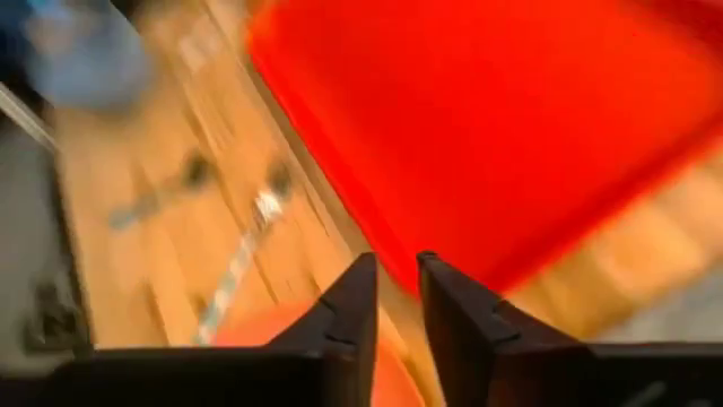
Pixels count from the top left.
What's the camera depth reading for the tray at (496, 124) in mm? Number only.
335
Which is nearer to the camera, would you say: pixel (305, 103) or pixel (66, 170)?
pixel (305, 103)
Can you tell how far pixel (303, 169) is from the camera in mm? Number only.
394
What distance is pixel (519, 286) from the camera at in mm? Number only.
284
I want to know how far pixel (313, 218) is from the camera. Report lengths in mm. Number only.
373
